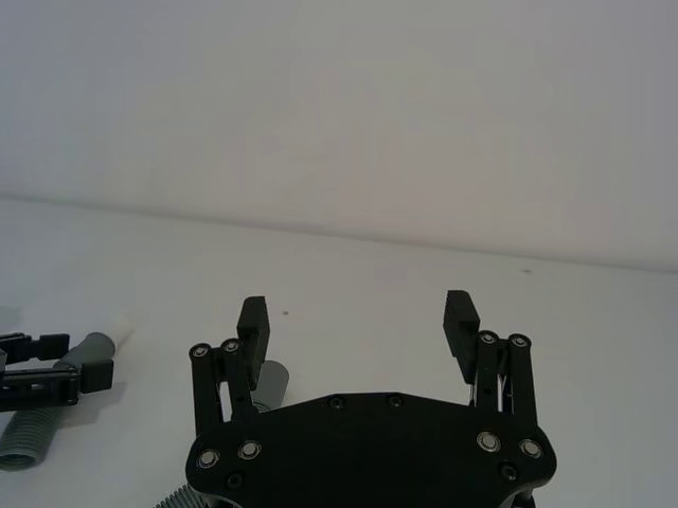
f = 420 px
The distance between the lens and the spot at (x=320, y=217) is 47.9 centimetres.
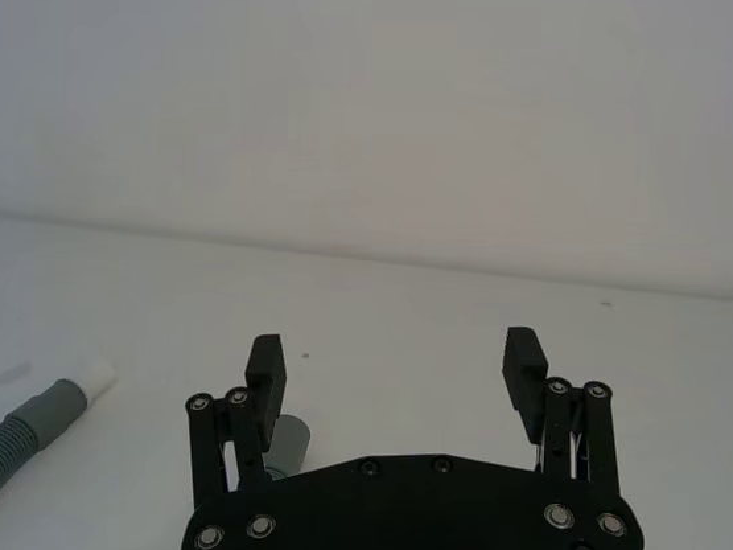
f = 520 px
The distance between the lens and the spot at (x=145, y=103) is 46.2 centimetres.
